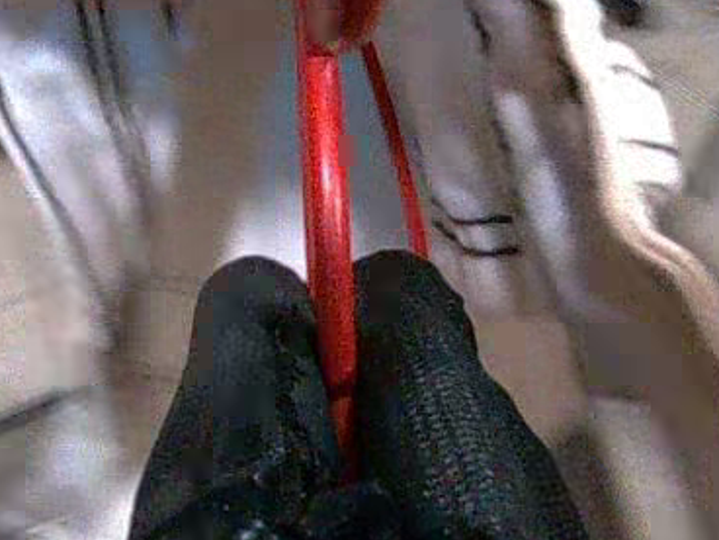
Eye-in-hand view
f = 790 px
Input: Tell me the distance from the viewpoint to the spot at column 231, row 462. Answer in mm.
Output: 61 millimetres
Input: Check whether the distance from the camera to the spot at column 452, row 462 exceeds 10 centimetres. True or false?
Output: false
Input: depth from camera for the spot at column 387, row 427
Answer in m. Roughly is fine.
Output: 0.07 metres
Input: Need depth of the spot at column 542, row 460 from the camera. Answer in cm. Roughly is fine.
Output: 7 centimetres
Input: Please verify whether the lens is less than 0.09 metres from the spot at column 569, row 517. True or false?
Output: true
